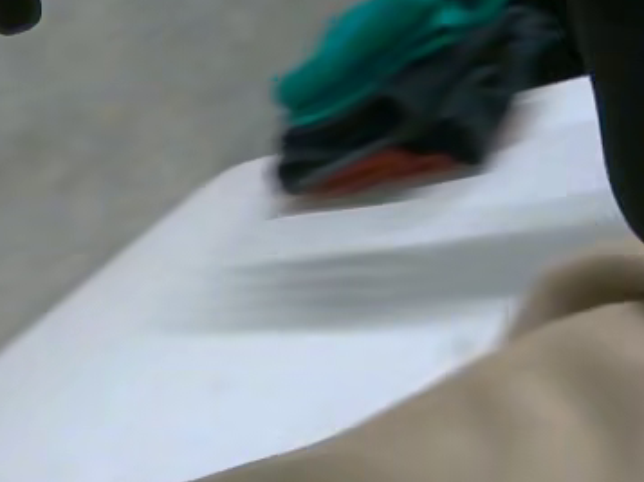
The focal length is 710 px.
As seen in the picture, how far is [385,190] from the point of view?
0.636m

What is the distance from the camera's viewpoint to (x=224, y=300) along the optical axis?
571 millimetres

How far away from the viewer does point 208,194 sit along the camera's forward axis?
89.4cm

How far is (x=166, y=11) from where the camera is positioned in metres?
0.916

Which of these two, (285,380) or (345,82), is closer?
(285,380)

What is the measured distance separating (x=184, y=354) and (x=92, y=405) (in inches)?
2.86

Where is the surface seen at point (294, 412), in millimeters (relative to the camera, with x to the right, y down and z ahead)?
(-16, 93, 398)

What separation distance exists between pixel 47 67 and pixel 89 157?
0.367 feet

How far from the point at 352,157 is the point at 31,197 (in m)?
0.364

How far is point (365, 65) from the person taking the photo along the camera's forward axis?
1.923 ft

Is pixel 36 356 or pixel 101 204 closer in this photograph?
pixel 36 356

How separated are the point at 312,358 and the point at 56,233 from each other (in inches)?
17.22

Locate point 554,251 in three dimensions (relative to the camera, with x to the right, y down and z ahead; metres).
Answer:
(0.139, 0.006, 0.435)

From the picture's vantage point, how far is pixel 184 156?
0.922 meters

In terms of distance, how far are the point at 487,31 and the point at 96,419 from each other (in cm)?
42.5

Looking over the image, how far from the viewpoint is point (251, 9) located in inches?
41.63

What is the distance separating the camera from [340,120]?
23.85 inches

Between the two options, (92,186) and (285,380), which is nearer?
(285,380)

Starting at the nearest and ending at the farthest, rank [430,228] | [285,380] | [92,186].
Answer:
[285,380], [430,228], [92,186]

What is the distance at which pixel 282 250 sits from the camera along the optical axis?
61.2 centimetres

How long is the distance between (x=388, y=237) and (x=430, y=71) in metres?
0.140

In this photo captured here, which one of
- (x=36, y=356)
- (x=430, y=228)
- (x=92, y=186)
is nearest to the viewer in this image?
(x=430, y=228)

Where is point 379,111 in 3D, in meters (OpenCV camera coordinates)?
(0.047, -0.108, 0.580)
